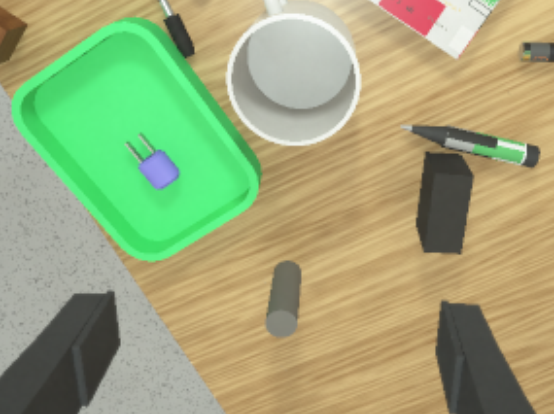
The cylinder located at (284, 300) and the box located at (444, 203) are 0.14 m apart.
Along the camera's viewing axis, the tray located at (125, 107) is 0.49 m out.
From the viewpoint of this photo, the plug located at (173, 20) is 0.45 m away.
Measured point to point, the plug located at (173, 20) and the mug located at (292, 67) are 0.09 m apart.
